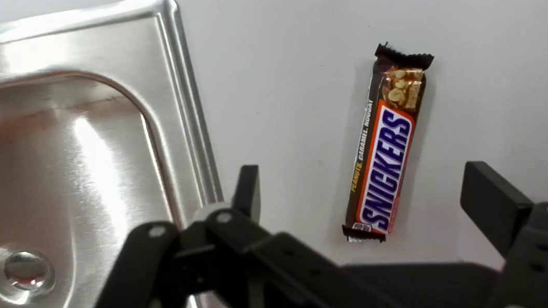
**Any idea how wide the brown packet near [398, 84] is? I need it in cm.**
3.0 centimetres

**Figure out the length of the brown packet near [398, 84].
(A) 11.9 centimetres
(B) 6.6 centimetres
(C) 3.6 centimetres**
A

